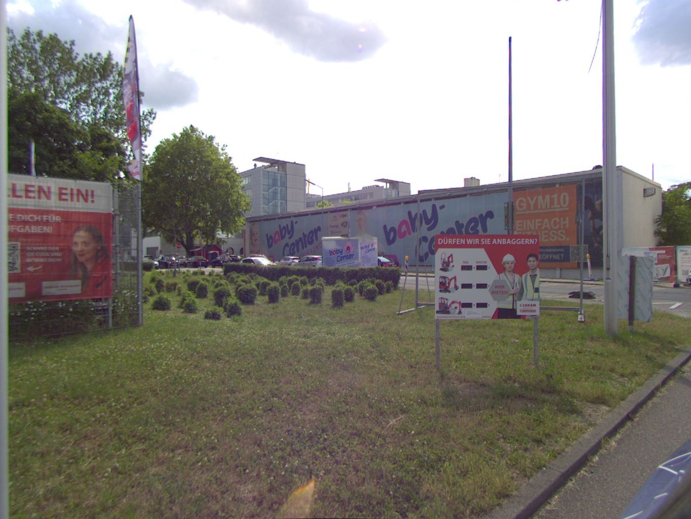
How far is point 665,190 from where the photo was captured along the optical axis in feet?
124

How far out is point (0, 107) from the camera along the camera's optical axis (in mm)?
1539

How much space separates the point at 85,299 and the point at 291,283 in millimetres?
9368

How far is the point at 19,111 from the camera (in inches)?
63.3

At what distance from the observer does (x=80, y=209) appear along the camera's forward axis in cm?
630

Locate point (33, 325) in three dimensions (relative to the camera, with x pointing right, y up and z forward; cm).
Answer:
(-441, -90, 589)

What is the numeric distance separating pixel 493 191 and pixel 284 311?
1265 inches

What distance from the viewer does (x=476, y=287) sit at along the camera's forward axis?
535 cm

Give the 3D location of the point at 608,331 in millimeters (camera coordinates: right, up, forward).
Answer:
(4275, -1129, 7185)

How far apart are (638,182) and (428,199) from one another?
1659 centimetres

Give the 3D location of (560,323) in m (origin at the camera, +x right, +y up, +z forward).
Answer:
(4.18, -1.19, 8.54)

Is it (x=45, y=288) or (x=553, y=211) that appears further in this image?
(x=553, y=211)

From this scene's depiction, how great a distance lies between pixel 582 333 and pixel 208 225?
65839 mm

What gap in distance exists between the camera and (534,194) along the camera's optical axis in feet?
113

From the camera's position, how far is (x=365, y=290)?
13.7 meters

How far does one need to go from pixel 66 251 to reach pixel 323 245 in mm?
19417

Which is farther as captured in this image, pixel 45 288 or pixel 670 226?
pixel 670 226

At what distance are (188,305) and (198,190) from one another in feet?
195

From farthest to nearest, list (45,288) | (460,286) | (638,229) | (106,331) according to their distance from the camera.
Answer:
1. (638,229)
2. (106,331)
3. (45,288)
4. (460,286)

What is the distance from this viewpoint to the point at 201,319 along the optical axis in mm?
8003

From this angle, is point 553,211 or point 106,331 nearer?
point 106,331

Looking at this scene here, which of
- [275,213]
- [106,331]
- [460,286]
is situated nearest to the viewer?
[460,286]

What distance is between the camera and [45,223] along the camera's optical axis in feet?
19.6
